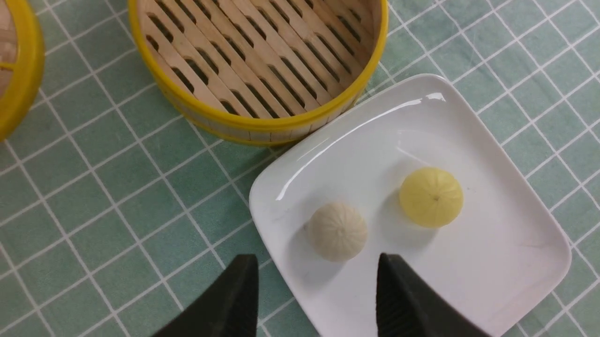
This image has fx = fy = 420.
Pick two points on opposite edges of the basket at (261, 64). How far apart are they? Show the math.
Actual size ≈ 18.4 cm
Edges: (151, 72), (372, 72)
Size in the image = 372 − 151 = 221 px
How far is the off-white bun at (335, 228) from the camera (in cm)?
35.6
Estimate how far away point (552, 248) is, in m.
0.404
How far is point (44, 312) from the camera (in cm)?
36.4
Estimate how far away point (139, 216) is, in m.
0.385
